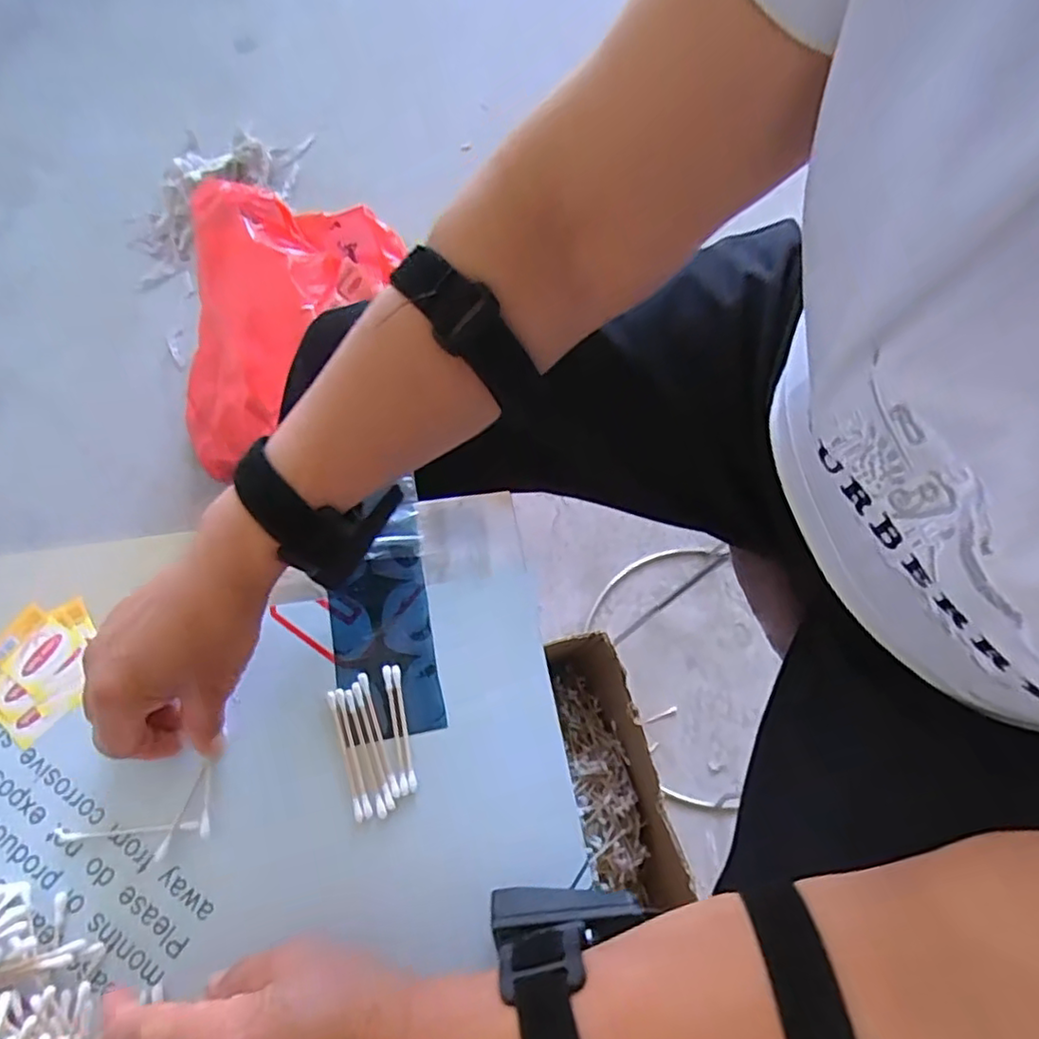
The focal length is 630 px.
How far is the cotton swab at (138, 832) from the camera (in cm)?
34.0
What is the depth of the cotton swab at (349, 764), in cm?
35.5
